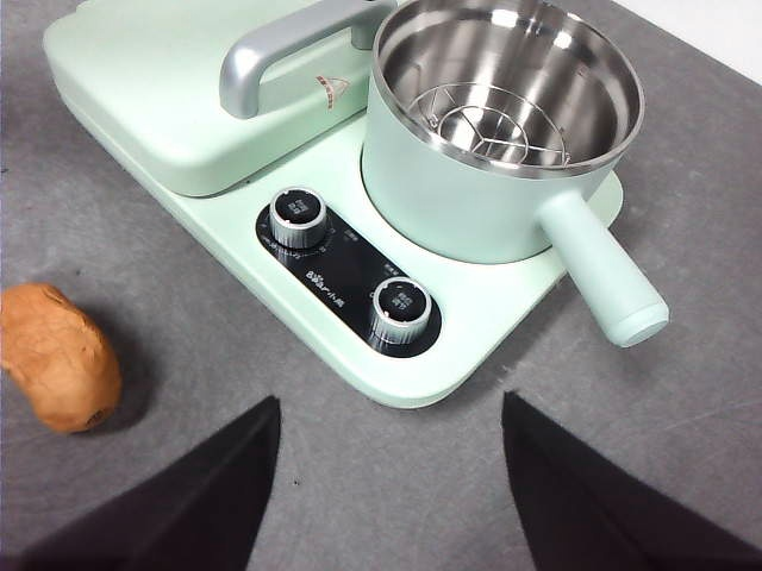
(1) Is the lid located at (136, 64) less than 20 centimeters away from the gripper tips or not?
a: Yes
b: No
Solution: b
(2) How far does the arm still need to advance before the fingertips are even with the knob located at (298, 208)?
a: 20.8 centimeters
b: 9.8 centimeters
c: 14.3 centimeters
d: 30.2 centimeters
Solution: a
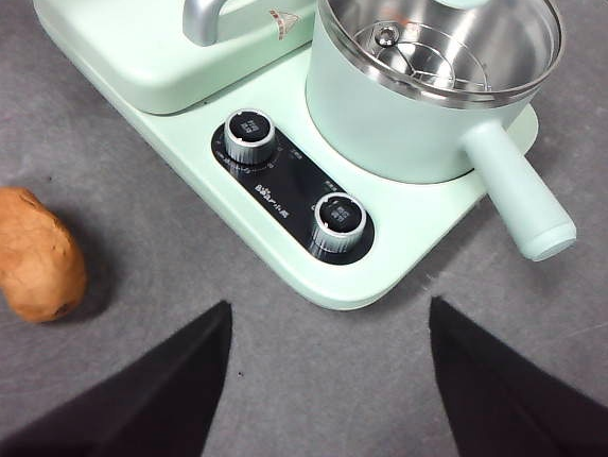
(3) Is the potato located at (32, 254) less than 49 centimeters away from the gripper tips or not?
a: No
b: Yes
Solution: b
(4) How far does the arm still need to advance before the fingertips are even with the lid located at (485, 53)?
a: 18.0 centimeters
b: 27.1 centimeters
c: 7.9 centimeters
d: 11.9 centimeters
Solution: b
